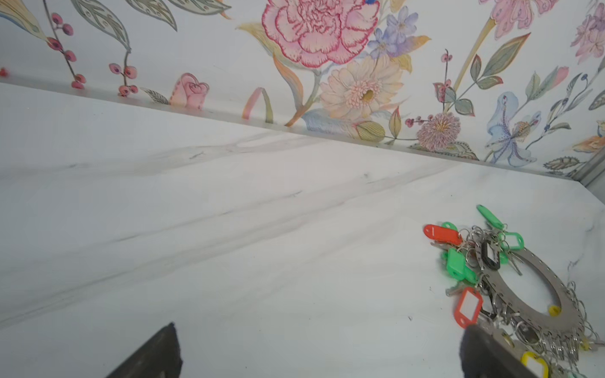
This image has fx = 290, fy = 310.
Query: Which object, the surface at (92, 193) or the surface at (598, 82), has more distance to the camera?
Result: surface at (598, 82)
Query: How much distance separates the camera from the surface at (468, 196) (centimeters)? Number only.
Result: 46.8
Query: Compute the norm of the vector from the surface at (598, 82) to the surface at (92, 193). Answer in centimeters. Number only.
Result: 83.6
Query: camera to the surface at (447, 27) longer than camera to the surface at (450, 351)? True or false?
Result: true
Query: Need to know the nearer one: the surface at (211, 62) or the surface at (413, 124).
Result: surface at (211, 62)
